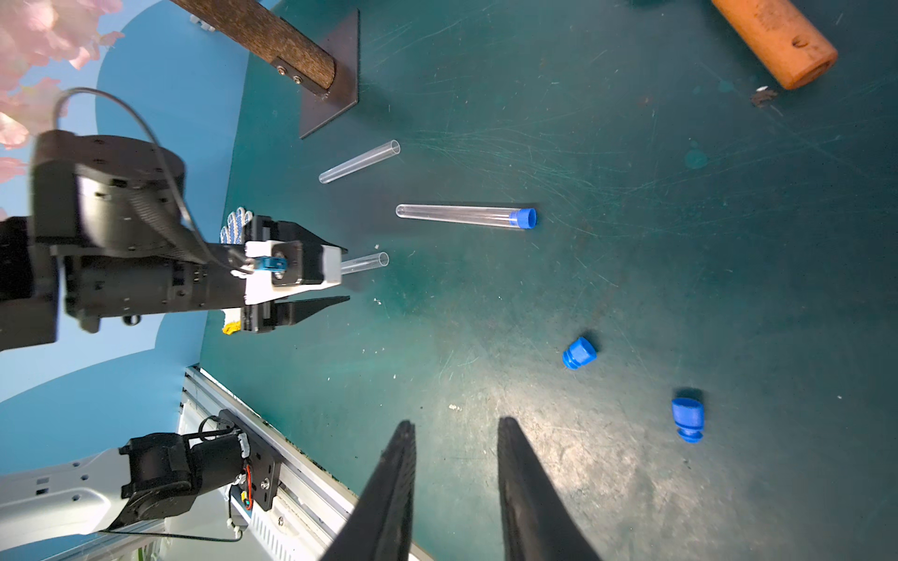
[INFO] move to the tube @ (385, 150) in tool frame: 3.2 inches left; 1.2 inches up; 13.1 inches forward
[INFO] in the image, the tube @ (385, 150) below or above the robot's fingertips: above
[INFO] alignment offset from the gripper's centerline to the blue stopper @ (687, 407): 5.6 inches right; 2.7 inches down
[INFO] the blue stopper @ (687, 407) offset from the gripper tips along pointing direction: 2.8 inches
